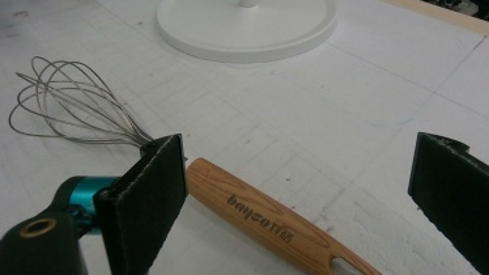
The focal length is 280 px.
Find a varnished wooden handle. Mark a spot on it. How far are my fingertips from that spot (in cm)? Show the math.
Where the fingertips would meet: pixel (289, 159), depth ≈ 11.2 cm
Varnished wooden handle: pixel (252, 212), depth ≈ 14.4 cm
Forward = object depth - fingertip depth = 14.4 - 11.2 = 3.2 cm
Right of the fingertips ≈ -1.6 cm
Down from the fingertips ≈ 3.0 cm
Total distance = sqrt(forward^2 + right^2 + down^2) = sqrt(3.2^2 + (-1.6)^2 + 3.0^2) = 4.7 cm
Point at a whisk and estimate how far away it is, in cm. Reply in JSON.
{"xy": [67, 96], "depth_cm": 24.0}
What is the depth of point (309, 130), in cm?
20.6
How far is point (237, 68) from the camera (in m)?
0.261
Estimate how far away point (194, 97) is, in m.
0.235
